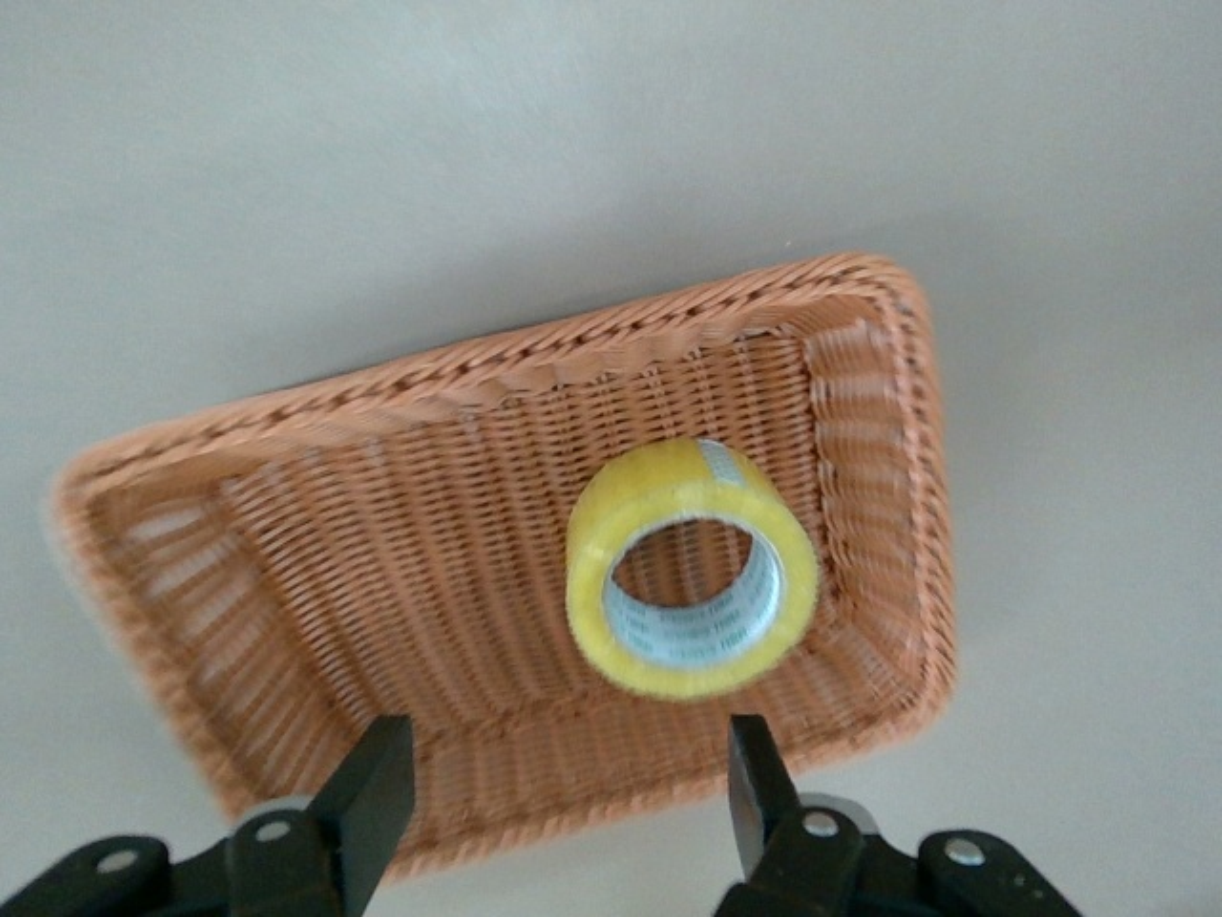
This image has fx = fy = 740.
Which would you need a smaller bag to carry, the tape or the brown basket at (316, 558)?
a: the tape
b: the brown basket
a: the tape
If one were laid flat on top of the other, which could completely hide the other from above, the tape or the brown basket at (316, 558)?
a: the tape
b: the brown basket
b: the brown basket
Pushing the brown basket at (316, 558) leftward: does that bring it nearer the image centre?
a: no
b: yes
a: no
